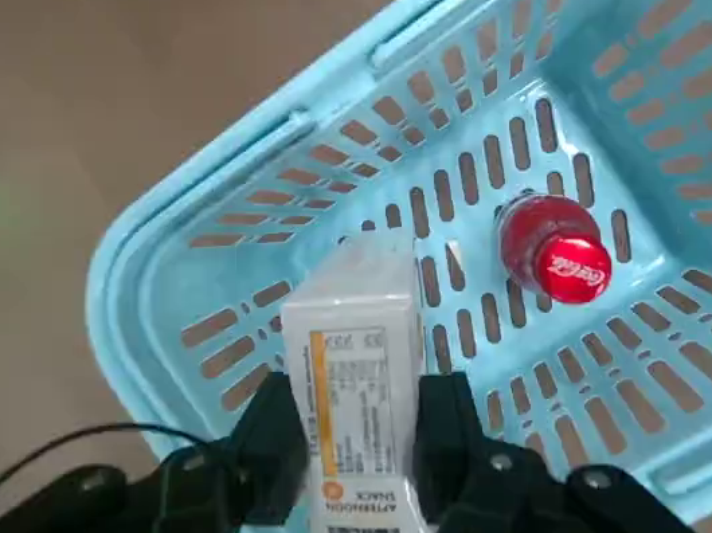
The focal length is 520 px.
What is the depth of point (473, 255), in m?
0.382
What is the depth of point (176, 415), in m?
0.234
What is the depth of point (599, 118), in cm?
35.5
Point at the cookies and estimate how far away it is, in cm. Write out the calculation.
Location: (353, 361)
Edges: (293, 395), (416, 389)
Size in the image = √((416 − 293)² + (395 − 389)²) = 123 px
Physical size ≈ 3.0 cm
Distance from the camera = focal length × physical size / size in the image = 520 × 3.0 / 123 = 12.7 cm
